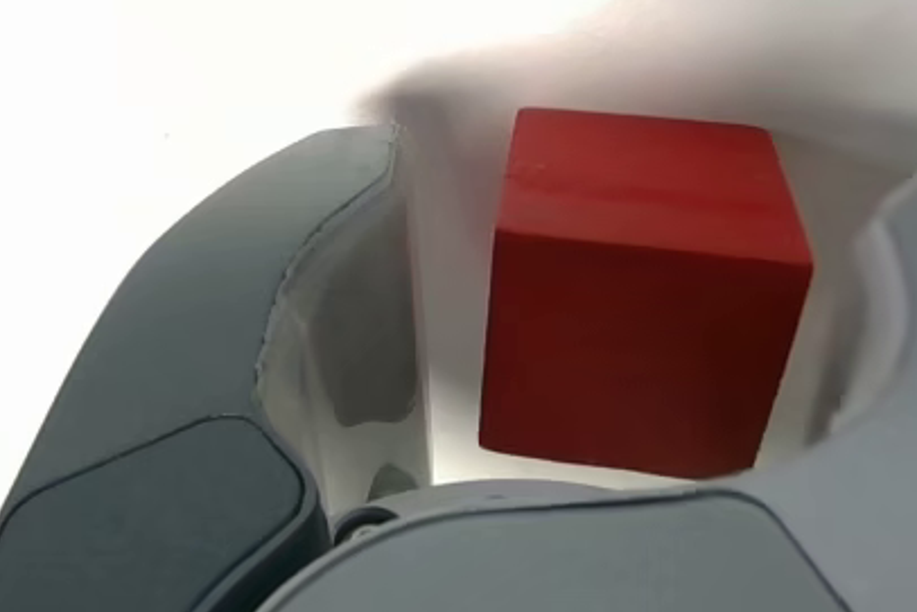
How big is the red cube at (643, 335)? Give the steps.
Real size ~ 5.4 cm
Edge pixels: (629, 469), (668, 121)
Apparent size = sqrt((668 - 629)**2 + (469 - 121)**2) = 350 px
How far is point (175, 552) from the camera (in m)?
0.065
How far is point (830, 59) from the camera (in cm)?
13.3
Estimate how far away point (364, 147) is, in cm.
11.4
